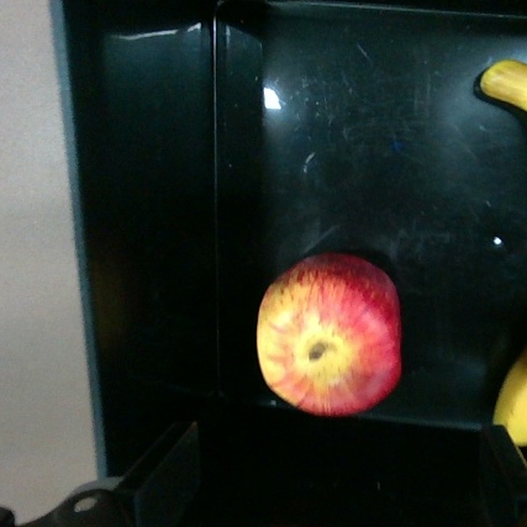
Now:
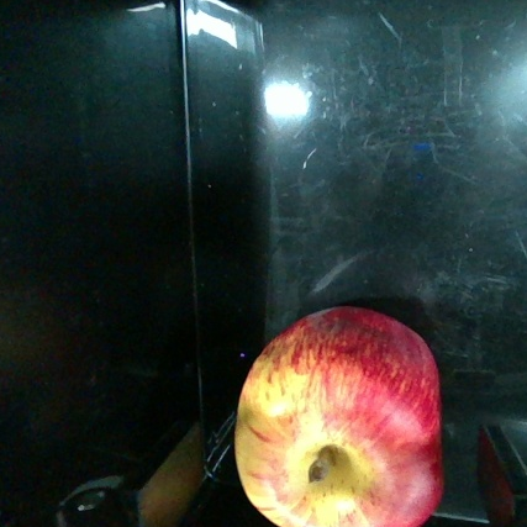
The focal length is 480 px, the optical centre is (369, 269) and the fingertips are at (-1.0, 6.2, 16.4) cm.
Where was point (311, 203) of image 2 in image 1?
[306, 178]
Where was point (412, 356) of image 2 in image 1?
[380, 281]
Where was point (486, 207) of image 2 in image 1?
[433, 182]
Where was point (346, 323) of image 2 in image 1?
[333, 260]
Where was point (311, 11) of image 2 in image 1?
[308, 40]
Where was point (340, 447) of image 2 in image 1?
[330, 339]
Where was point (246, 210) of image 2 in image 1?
[257, 184]
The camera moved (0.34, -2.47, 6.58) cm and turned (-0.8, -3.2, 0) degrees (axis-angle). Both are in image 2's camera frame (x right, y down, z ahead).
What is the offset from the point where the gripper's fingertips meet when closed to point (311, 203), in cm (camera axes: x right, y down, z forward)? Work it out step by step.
In image 1: (306, 178)
Lens distortion: small
With the camera's turn undone = (306, 178) rotated by (0.8, 3.2, 0) degrees = (333, 172)
Parallax in y = 172 - 203 = -31 px
Pixels from centre = 172 - 269 = -97 px
Depth = (focal length * move down - pixels from centre * move ahead) / parallax = (480 * (-2.47) - (-97) * 6.58) / (-31) = (-1185.6 - (-638.26)) / (-31) = -547.34 / (-31) = 17.7 cm
Right of the camera = (x - centre x) * depth / focal length = (311 - 369) * 17.7 / 480 = -2.1 cm
Down from the camera = (y - centre y) * depth / focal length = (203 - 269) * 17.7 / 480 = -2.4 cm
Offset = (right, down, depth) - fingertips = (-2.1, -2.4, 17.7) - (-1.0, 6.2, 16.4) = (-1.1, -8.6, 1.3) cm
Between the fingers? no
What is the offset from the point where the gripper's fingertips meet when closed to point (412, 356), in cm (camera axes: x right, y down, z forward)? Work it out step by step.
In image 1: (380, 281)
Lens distortion: small
With the camera's turn undone = (380, 281) rotated by (0.8, 3.2, 0) degrees = (407, 274)
Parallax in y = 274 - 356 = -82 px
Pixels from centre = 274 - 269 = 5 px
Depth = (focal length * move down - pixels from centre * move ahead) / parallax = (480 * (-2.47) - 5 * 6.58) / (-82) = (-1185.6 - 32.9) / (-82) = -1218.5 / (-82) = 14.9 cm
Right of the camera = (x - centre x) * depth / focal length = (412 - 369) * 14.9 / 480 = 1.3 cm
Down from the camera = (y - centre y) * depth / focal length = (356 - 269) * 14.9 / 480 = 2.7 cm
Offset = (right, down, depth) - fingertips = (1.3, 2.7, 14.9) - (-1.0, 6.2, 16.4) = (2.3, -3.5, -1.5) cm
Between the fingers? no
